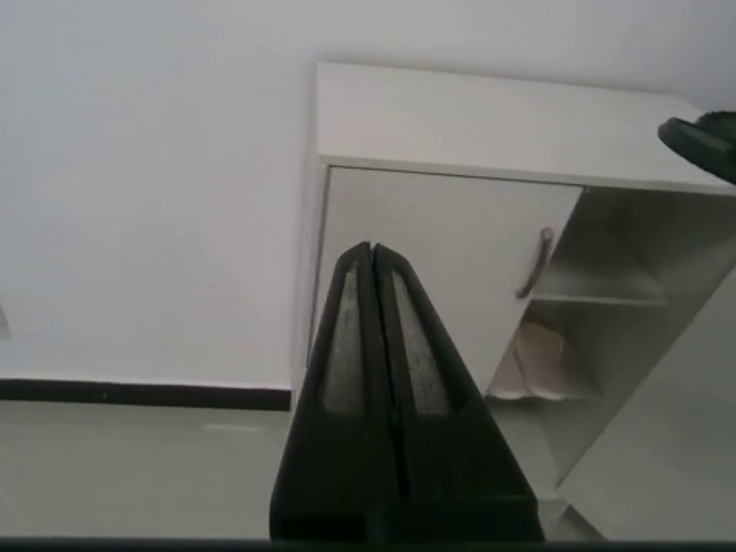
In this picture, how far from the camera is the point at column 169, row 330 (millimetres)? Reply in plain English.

The range from the camera to the point at column 169, row 330 is 938 millimetres.

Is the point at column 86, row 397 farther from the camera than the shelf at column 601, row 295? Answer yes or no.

Yes

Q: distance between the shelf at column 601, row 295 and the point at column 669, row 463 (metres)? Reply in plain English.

In the real scene, the shelf at column 601, row 295 and the point at column 669, row 463 are separated by 0.273 metres, point to point.

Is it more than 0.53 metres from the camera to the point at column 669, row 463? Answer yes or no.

Yes

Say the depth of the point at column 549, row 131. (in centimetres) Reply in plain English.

Seen from the camera, the point at column 549, row 131 lies at a depth of 56.5 centimetres.

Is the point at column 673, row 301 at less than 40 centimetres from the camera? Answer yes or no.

No

